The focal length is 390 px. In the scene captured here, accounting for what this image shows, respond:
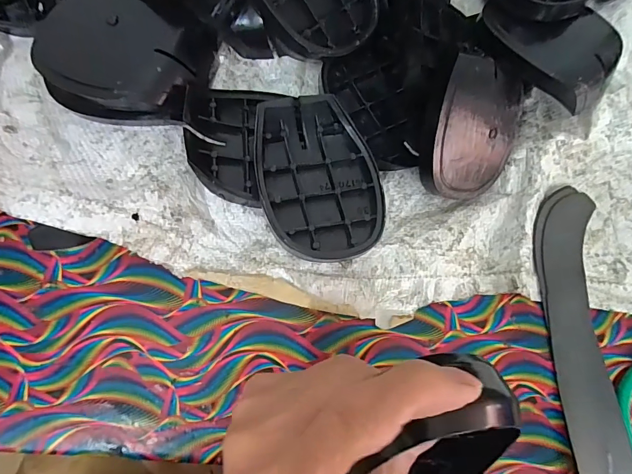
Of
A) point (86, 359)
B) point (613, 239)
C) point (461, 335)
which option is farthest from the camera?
point (613, 239)

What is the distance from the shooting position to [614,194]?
0.34m

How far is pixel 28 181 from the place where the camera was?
27.8cm

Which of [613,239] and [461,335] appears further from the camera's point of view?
[613,239]

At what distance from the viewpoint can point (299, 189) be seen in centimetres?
30.3

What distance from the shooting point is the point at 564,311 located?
307mm

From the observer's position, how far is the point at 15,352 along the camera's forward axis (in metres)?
0.27

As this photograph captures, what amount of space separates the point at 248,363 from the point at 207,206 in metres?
0.12

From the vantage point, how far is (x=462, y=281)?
0.31 metres

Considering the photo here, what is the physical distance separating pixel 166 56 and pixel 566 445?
16.26 inches

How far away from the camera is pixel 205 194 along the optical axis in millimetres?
307

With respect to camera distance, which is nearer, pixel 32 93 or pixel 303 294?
pixel 303 294

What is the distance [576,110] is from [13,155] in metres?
0.45

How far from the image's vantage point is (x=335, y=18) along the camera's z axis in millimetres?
283

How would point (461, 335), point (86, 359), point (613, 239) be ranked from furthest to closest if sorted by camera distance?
point (613, 239)
point (461, 335)
point (86, 359)

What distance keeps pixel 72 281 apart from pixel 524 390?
35.0 centimetres

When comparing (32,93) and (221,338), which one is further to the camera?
(32,93)

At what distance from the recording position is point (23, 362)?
10.38 inches

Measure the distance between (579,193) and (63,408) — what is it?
439 mm

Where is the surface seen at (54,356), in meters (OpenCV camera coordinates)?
(-0.181, 0.083, 0.267)

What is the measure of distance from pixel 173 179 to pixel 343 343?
0.594ft

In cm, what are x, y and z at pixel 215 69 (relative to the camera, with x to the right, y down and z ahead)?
(-8.5, -14.1, 32.6)

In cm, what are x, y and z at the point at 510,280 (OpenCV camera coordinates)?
(15.4, 3.4, 30.5)
